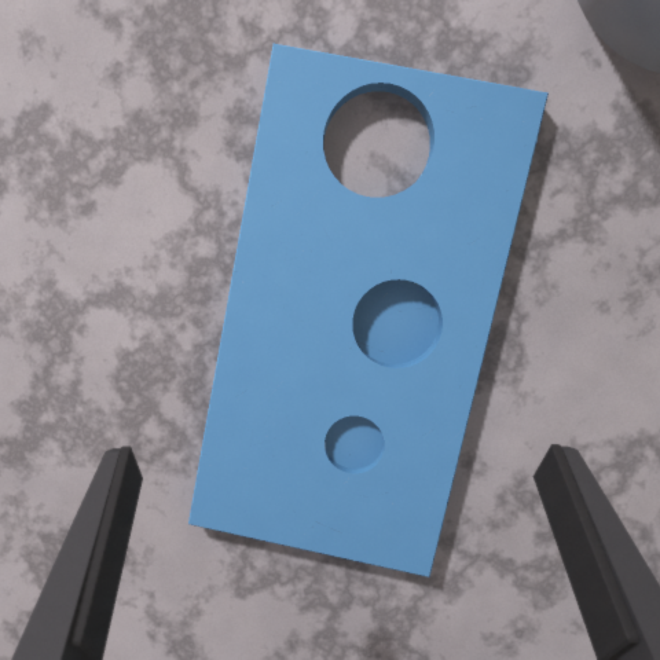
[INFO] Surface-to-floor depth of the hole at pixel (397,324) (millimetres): 8 millimetres
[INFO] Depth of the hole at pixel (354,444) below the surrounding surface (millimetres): 5 millimetres
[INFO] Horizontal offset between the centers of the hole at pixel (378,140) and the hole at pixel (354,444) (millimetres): 114 millimetres
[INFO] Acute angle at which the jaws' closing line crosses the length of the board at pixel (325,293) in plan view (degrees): 79 deg
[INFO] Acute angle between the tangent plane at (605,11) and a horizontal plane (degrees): 81 deg
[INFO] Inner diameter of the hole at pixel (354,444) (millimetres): 23 millimetres
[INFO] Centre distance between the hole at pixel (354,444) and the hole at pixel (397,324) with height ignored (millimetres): 49 millimetres
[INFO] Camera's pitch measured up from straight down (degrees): 7 deg
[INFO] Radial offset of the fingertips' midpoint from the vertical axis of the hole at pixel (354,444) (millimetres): 24 millimetres
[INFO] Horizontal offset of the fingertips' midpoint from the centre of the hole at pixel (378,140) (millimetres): 92 millimetres
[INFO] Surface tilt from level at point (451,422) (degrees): 0 deg
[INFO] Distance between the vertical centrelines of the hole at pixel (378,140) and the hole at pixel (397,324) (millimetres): 67 millimetres
